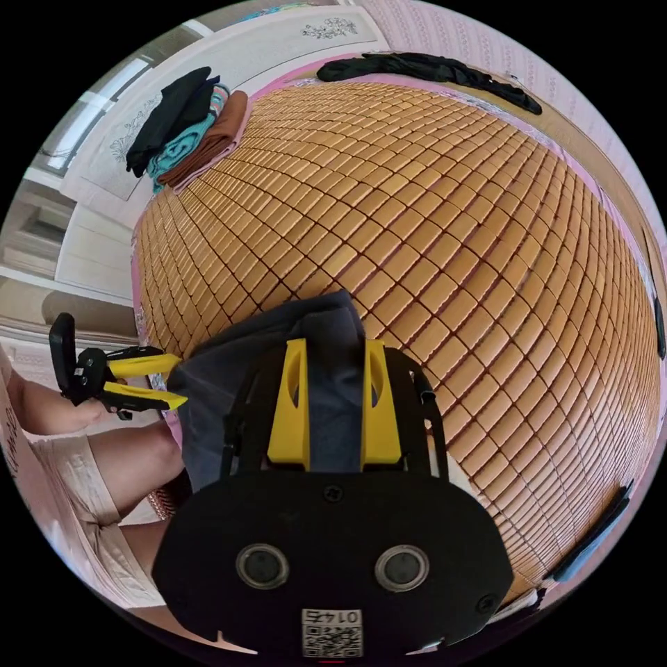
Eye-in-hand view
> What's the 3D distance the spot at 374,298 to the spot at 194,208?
Roughly 384 millimetres.
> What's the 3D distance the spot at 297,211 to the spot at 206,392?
Roughly 227 millimetres.
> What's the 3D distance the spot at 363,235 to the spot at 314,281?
Roughly 62 millimetres.
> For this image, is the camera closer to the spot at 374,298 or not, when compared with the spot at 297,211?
yes
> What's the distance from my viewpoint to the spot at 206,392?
I'd say 191 millimetres.
